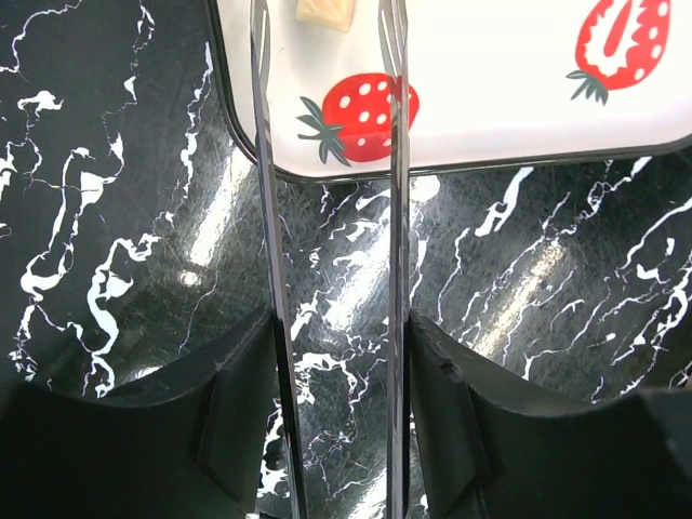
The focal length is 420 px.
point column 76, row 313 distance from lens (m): 0.267
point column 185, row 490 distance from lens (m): 0.066
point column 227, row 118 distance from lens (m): 0.210
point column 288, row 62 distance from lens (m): 0.212
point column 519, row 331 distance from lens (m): 0.278
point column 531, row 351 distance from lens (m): 0.284
